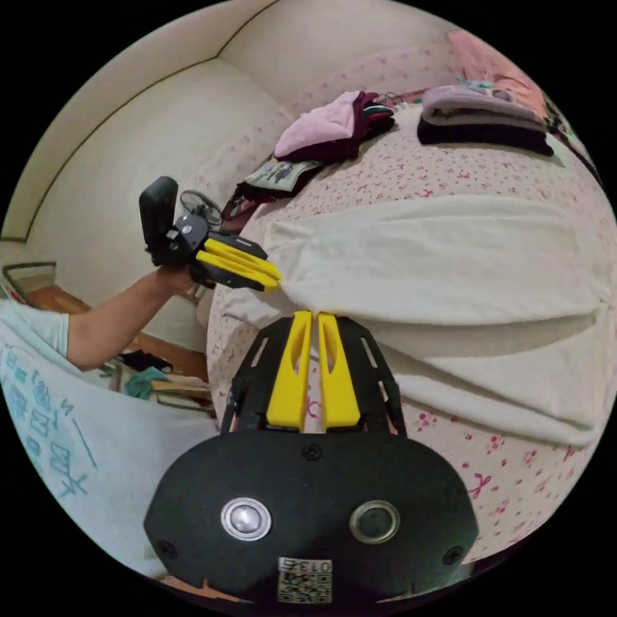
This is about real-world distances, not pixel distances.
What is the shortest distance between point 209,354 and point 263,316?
255mm

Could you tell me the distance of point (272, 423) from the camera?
0.192ft

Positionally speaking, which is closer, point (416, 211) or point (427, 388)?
point (427, 388)

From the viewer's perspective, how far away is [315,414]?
215 mm

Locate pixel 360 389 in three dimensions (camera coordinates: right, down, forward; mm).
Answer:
(21, 32, 69)

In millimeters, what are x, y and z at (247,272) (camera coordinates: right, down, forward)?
(-72, -48, 203)

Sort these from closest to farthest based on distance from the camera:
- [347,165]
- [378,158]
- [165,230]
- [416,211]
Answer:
[165,230], [416,211], [378,158], [347,165]

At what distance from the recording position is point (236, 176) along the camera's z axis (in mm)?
1822

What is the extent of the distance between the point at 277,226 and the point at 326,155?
0.33 metres

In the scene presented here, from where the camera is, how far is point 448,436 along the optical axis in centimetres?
11.8

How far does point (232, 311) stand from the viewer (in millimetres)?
470

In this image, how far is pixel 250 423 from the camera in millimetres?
57

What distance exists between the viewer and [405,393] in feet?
0.50

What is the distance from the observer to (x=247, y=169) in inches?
74.20

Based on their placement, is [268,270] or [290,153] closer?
[268,270]

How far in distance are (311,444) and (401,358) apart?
15.9 cm

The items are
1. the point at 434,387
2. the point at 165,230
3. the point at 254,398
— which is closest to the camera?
the point at 254,398

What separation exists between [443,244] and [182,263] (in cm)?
32.3

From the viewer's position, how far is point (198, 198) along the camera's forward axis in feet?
4.30

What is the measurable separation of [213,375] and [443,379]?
1.586ft

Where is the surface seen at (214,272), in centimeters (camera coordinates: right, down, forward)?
(-10.9, -4.7, 19.0)

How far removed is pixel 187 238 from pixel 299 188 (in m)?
0.53

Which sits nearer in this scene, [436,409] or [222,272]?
[436,409]
